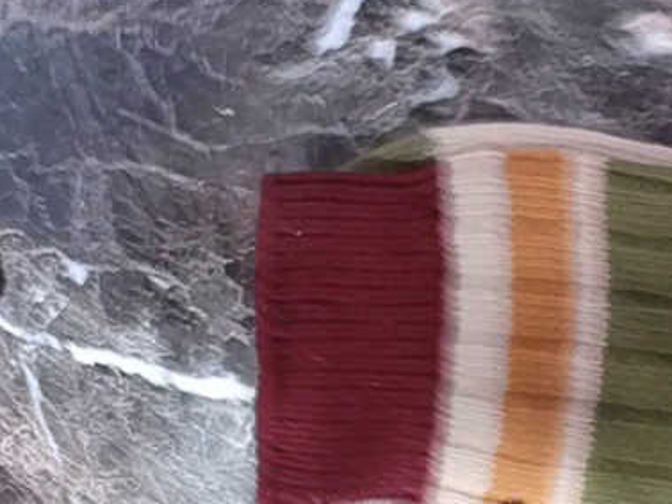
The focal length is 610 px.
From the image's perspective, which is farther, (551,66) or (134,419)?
(134,419)

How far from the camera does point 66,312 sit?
178 millimetres

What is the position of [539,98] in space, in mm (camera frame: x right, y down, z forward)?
(45, -35, 130)

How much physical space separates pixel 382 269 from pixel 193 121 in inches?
2.82

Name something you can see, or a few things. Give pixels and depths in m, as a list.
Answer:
- striped sock (605, 346): 0.114 m

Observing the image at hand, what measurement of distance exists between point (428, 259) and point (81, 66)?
125mm

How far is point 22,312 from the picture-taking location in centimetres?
18.5

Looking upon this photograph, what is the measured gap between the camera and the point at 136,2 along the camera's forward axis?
0.544 feet

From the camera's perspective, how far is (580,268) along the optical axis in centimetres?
11.6

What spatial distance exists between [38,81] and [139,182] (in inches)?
2.27

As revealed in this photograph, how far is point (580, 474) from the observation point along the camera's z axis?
0.117 m

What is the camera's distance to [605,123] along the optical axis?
0.410ft

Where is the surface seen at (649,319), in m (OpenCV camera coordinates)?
(0.062, 0.013, 0.110)

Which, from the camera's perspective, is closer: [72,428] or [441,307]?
[441,307]

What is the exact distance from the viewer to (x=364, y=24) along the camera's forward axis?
143 mm

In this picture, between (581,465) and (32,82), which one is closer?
(581,465)

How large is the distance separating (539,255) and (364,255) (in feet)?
0.116

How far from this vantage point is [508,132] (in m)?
0.126
